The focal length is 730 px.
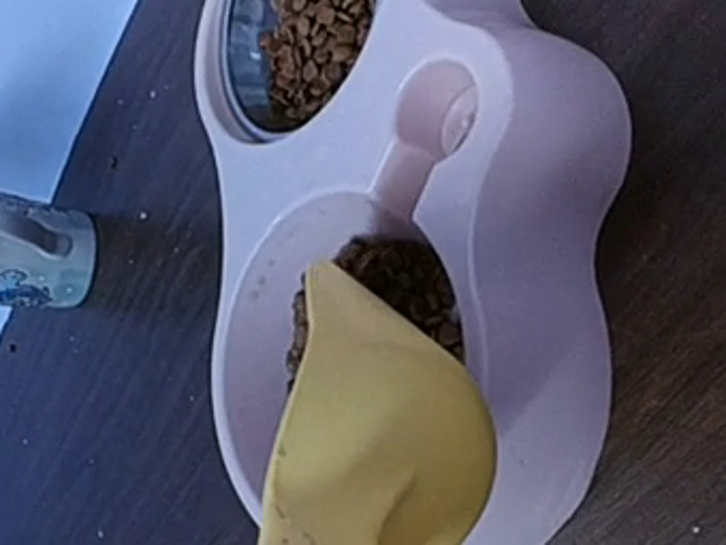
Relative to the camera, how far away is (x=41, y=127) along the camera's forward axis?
58.1 centimetres

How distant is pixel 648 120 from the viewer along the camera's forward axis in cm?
22.2

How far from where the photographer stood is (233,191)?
29.2 cm

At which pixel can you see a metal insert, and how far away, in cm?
[231,24], 32.7 cm

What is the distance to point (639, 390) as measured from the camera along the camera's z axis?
0.215 metres

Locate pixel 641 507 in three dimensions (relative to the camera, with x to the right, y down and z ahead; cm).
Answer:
(8.8, 7.1, 20.7)

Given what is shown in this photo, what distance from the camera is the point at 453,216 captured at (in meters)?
0.210

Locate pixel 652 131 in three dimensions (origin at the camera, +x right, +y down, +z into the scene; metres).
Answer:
(0.094, -0.046, 0.221)

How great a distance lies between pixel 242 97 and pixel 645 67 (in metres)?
0.178

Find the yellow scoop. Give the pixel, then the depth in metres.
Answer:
[376, 454], 0.128 metres

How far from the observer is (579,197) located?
0.219 metres

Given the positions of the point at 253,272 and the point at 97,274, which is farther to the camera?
the point at 97,274

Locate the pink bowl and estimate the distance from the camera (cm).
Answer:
[537, 131], 20.4 cm

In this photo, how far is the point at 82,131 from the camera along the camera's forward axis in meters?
0.565

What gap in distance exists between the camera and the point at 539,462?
0.205 m

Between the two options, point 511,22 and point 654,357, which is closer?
point 654,357

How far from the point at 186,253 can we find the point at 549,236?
25.5 centimetres

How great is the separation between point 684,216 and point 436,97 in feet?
0.281

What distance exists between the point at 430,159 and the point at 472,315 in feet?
0.182

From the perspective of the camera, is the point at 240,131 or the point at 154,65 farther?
the point at 154,65
